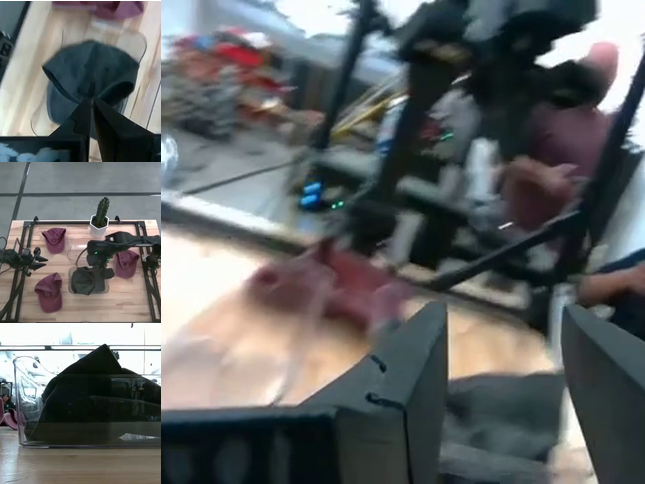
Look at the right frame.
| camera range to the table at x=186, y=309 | 47.8 cm. |
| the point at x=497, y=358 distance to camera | 64.6 cm. |
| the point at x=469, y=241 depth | 106.9 cm. |
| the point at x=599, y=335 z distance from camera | 8.1 cm. |
